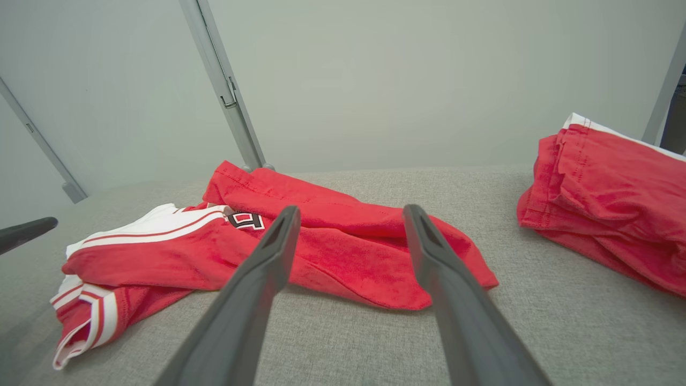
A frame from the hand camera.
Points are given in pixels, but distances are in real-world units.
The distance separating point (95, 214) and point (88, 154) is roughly 78.0cm.
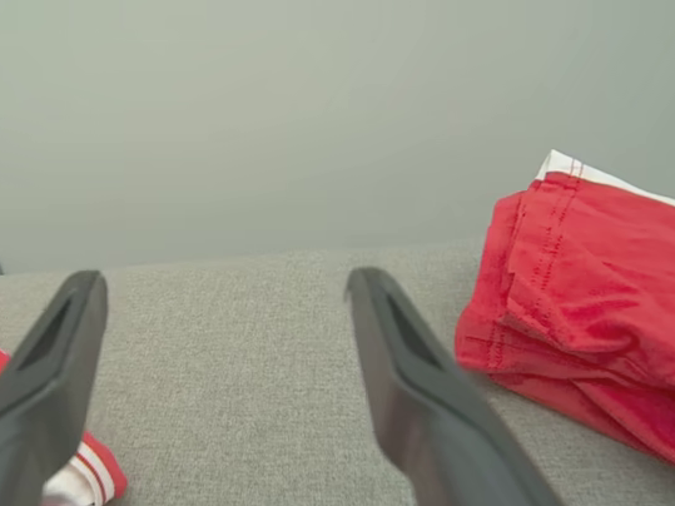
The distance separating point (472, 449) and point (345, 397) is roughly 22.6cm.
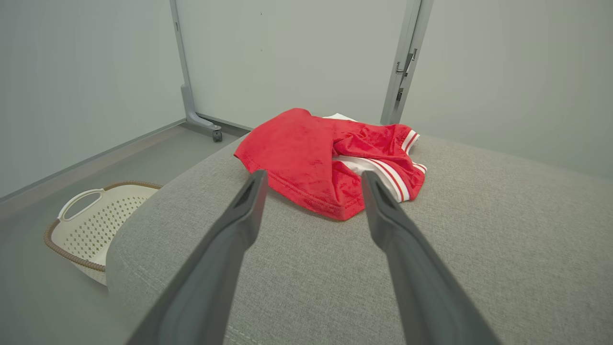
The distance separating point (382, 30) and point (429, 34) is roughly 13.0cm.
